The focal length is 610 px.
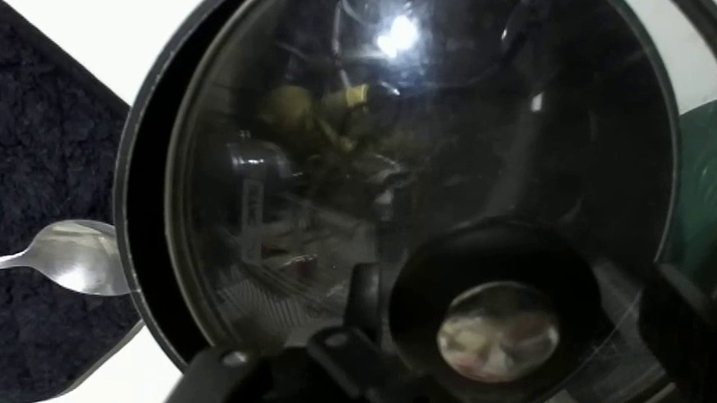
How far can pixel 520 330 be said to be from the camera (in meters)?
0.148

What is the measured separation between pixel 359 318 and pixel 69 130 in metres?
0.197

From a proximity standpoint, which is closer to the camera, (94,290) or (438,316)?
(438,316)

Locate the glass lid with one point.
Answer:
(432, 131)

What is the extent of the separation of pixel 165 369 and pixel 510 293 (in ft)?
0.805

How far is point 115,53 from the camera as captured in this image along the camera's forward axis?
0.890ft

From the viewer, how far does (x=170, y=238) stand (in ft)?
0.637

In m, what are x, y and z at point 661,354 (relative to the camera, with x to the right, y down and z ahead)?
(0.075, 0.038, 0.146)

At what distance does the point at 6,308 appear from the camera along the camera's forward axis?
0.982ft

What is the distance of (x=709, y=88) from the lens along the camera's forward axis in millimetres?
307

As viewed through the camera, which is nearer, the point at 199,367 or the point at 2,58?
the point at 199,367

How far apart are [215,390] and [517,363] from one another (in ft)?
0.260

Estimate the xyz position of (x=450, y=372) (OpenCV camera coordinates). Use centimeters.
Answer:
(2.3, 4.3, 15.1)

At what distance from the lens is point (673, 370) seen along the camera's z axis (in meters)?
0.139

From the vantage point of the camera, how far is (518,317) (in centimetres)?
14.7

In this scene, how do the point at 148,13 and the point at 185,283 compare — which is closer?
the point at 185,283

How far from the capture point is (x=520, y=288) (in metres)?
0.146

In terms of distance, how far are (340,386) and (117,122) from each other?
0.684 ft
